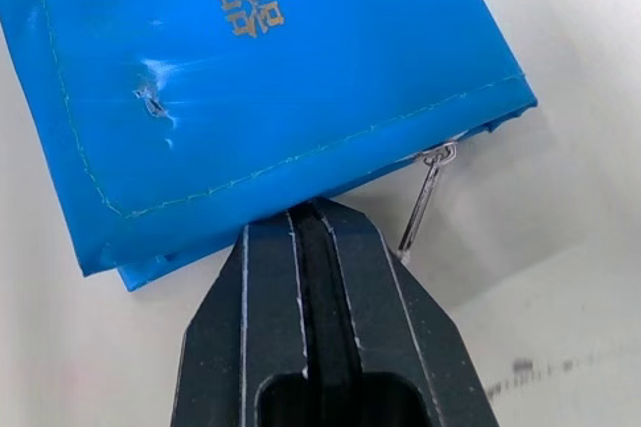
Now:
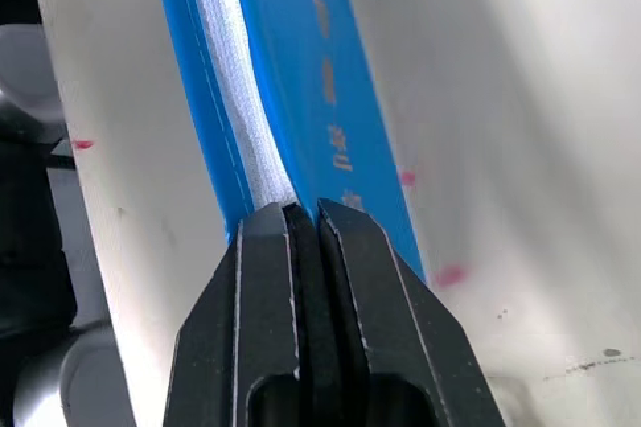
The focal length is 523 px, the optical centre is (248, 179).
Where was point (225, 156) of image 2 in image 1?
moved
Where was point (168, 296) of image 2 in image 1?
out of view
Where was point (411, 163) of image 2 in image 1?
hidden
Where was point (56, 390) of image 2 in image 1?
out of view
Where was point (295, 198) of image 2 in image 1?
moved
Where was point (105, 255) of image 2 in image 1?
out of view
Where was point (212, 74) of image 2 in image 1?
moved
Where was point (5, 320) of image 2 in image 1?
out of view
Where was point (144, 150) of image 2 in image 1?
out of view
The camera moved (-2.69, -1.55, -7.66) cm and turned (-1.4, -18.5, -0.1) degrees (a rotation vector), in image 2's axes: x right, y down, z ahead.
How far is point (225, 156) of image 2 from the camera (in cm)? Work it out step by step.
In image 1: it moved, so can't triangulate
Depth: about 10.1 cm
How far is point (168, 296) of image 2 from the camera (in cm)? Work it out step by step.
In image 1: out of view, so can't triangulate
Depth: about 20.2 cm
